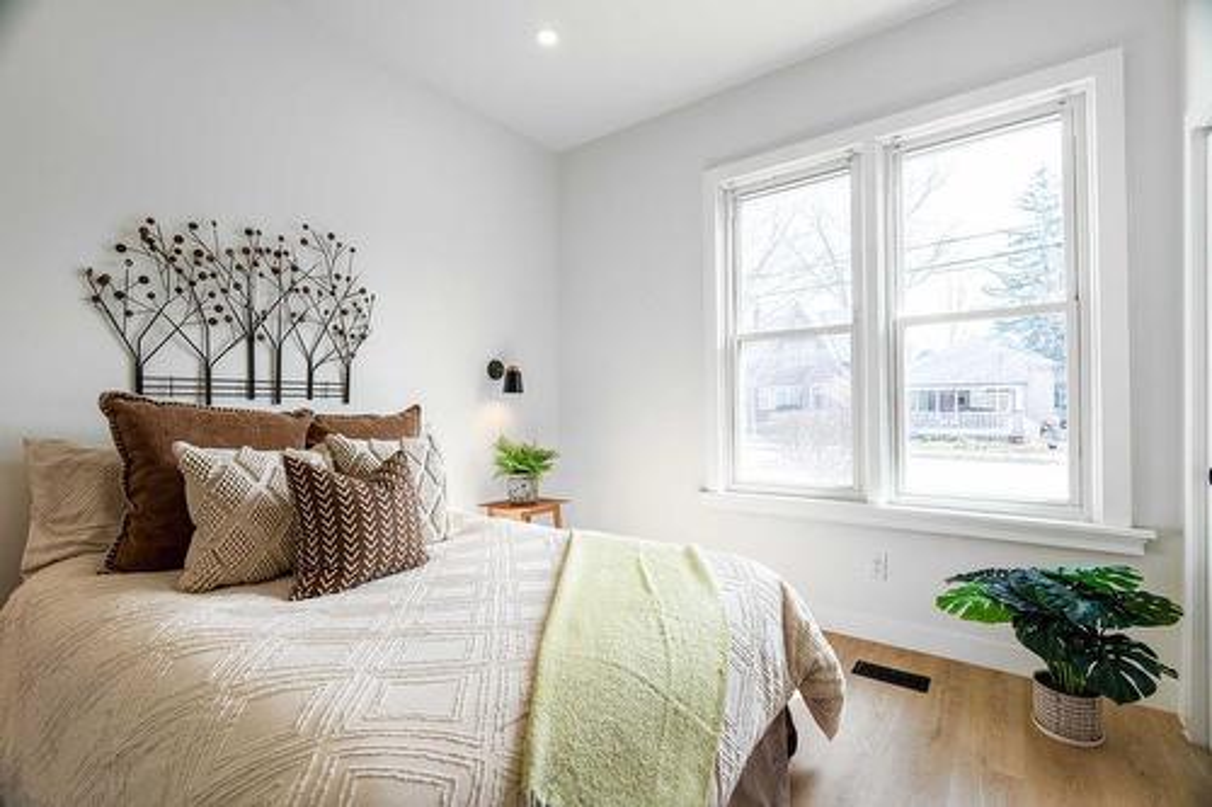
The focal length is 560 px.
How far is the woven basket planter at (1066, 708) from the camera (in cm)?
184.0
